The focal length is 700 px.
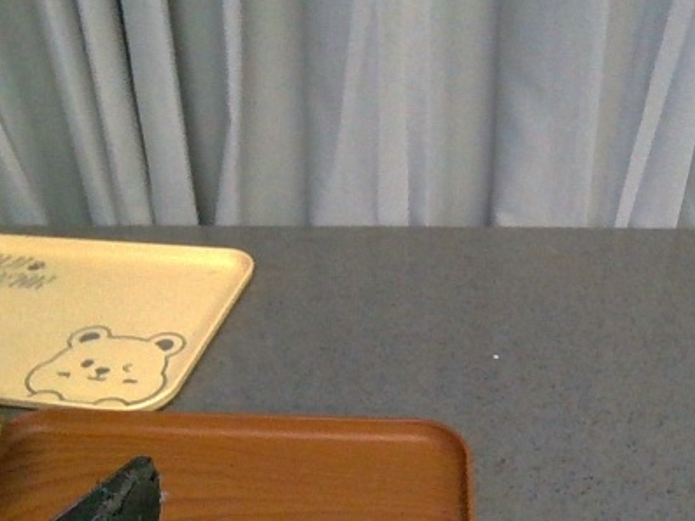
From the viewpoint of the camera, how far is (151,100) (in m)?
0.664

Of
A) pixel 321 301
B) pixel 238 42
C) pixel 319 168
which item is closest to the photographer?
pixel 321 301

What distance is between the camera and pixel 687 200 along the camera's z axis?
65.5cm

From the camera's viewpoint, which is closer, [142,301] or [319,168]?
[142,301]

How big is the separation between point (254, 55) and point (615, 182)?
0.352 metres

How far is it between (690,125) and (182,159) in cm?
46.9

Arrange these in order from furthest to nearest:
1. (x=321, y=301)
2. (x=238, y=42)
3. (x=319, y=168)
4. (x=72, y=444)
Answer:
(x=319, y=168), (x=238, y=42), (x=321, y=301), (x=72, y=444)

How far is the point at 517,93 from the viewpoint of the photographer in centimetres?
61.9

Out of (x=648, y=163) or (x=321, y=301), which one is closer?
(x=321, y=301)

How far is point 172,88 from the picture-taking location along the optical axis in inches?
25.88

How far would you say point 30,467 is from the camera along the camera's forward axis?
0.428 m

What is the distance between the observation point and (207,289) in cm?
61.4

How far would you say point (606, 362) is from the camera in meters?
0.497

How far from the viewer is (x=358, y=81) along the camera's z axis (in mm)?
624

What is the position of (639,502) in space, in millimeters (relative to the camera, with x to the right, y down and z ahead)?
(168, 139, 380)

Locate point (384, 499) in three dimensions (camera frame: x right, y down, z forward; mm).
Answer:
(21, 137, 390)

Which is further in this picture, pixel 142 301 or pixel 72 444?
pixel 142 301

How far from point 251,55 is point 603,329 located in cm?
38.7

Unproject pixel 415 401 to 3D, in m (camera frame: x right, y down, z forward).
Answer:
(0.047, 0.096, 0.469)

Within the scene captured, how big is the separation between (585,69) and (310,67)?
0.238 meters

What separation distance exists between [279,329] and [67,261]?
246mm

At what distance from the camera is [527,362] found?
1.643 feet

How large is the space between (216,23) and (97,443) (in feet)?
1.233
